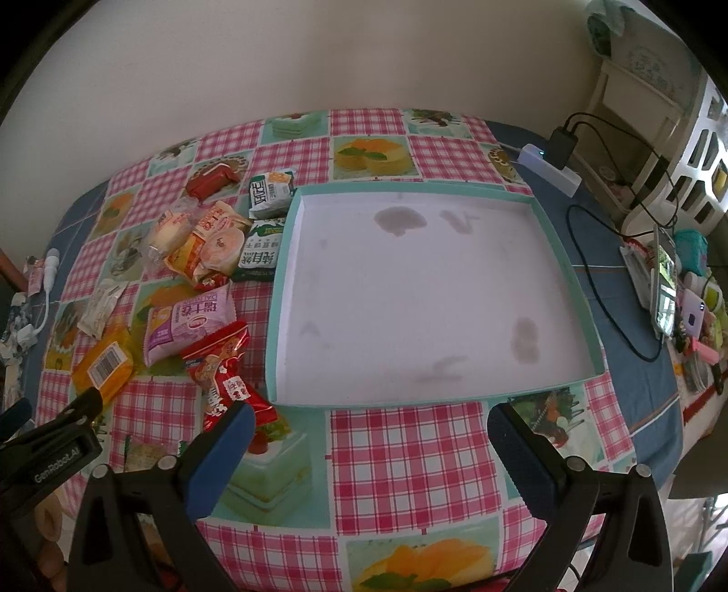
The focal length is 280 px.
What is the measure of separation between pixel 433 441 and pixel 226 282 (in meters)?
0.238

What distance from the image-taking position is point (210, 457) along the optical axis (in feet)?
0.215

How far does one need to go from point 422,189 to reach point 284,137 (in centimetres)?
26.6

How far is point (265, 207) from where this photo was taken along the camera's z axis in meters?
0.282

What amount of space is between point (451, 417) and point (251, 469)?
6.45 inches

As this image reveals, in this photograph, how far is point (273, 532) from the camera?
155 millimetres

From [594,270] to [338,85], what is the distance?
0.521 meters

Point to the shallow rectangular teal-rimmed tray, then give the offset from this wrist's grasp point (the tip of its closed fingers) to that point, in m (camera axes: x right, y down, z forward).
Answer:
[569,276], offset (0.213, -0.084, 0.110)

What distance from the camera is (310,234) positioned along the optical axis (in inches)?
11.10

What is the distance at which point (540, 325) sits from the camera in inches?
9.41

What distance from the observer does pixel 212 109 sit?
14.58 inches

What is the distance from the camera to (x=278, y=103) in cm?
39.6

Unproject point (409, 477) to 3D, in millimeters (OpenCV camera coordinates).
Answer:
(30, 114, 181)

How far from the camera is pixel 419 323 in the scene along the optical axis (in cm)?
24.0

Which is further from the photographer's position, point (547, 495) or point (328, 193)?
point (328, 193)

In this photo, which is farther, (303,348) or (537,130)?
(537,130)

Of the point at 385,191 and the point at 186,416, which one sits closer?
the point at 186,416

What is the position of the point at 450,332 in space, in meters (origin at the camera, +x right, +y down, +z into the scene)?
(0.071, 0.010, 0.237)
